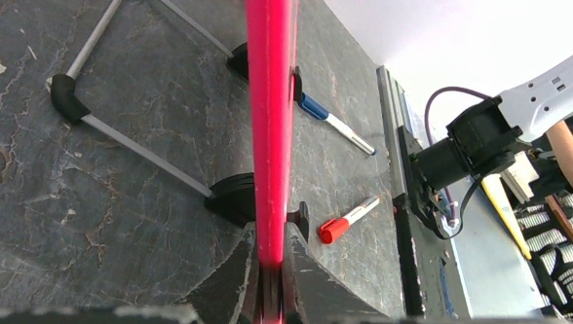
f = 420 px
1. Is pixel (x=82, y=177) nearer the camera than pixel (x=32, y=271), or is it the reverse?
pixel (x=32, y=271)
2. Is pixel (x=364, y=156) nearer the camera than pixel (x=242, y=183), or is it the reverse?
pixel (x=242, y=183)
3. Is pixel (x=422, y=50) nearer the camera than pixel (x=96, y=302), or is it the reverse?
pixel (x=96, y=302)
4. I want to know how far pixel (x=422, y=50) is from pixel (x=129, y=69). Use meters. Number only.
0.693
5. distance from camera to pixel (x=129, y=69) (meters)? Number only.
0.260
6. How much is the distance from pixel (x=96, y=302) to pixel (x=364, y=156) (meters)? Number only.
0.382
